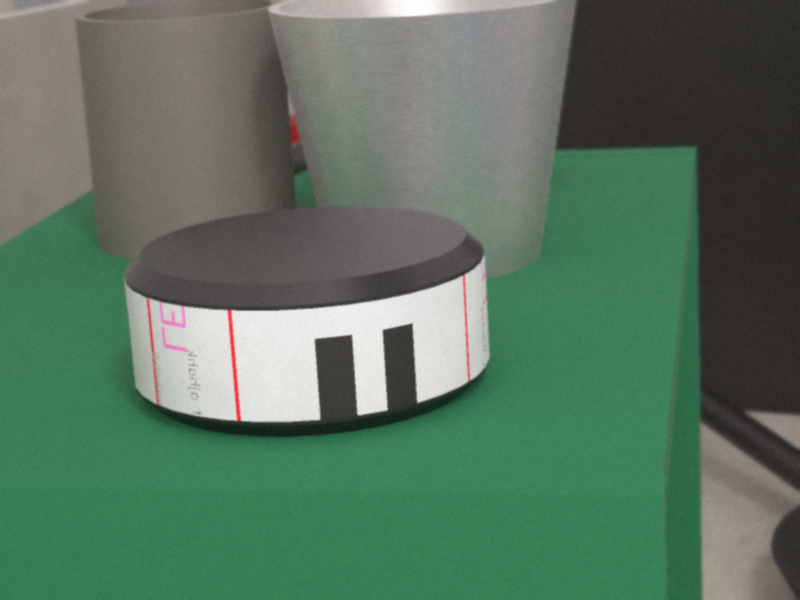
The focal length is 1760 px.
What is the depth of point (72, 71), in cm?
139.0
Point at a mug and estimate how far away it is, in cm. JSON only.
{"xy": [183, 117], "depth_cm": 54.3}
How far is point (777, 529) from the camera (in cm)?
97.9
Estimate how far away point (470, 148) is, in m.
0.492
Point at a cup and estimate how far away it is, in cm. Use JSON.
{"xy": [432, 109], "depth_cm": 48.6}
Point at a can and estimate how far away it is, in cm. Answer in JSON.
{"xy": [308, 320], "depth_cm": 37.6}
